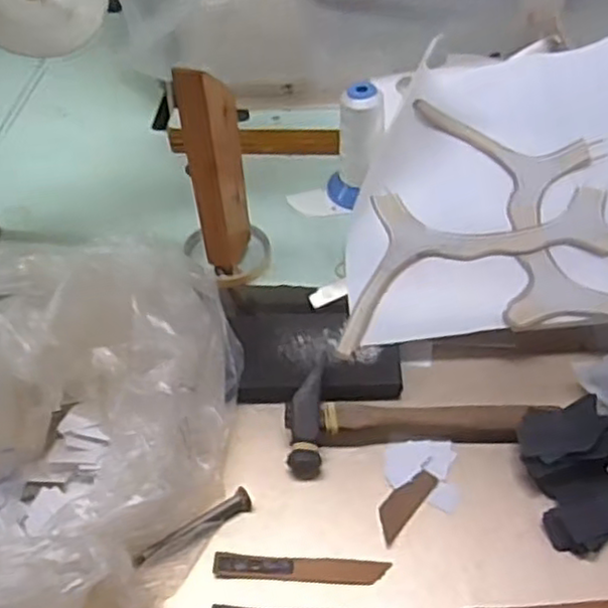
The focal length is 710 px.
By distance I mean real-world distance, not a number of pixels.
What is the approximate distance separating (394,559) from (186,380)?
19.9cm

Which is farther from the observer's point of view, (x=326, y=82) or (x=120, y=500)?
(x=326, y=82)

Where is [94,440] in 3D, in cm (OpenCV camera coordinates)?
(-16.7, 10.8, 54.9)

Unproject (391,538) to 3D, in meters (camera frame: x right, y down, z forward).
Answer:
(0.064, 0.171, 0.511)

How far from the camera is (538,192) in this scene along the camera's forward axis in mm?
686

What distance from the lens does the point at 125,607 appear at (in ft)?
1.54

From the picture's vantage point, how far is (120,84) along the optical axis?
0.87 m

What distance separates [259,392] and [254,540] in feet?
0.40

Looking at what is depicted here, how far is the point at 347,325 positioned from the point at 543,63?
37.7 centimetres

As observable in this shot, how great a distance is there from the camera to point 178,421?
0.51 m

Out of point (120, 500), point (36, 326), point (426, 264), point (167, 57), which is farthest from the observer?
point (167, 57)

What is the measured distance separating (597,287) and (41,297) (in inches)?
17.89

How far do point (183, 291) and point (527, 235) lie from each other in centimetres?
31.5

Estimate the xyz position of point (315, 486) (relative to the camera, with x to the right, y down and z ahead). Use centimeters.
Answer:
(0.9, 14.3, 54.5)

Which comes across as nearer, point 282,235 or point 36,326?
point 36,326

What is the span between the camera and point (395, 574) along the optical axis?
0.49 meters

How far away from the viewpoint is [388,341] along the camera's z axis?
60.8 centimetres

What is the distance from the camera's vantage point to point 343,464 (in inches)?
21.89

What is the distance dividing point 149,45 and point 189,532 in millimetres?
514

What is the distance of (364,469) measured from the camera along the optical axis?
55.1 centimetres

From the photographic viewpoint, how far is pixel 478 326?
1.973ft

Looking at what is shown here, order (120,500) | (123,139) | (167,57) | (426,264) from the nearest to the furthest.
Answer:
1. (120,500)
2. (426,264)
3. (167,57)
4. (123,139)

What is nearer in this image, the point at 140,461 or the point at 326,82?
the point at 140,461
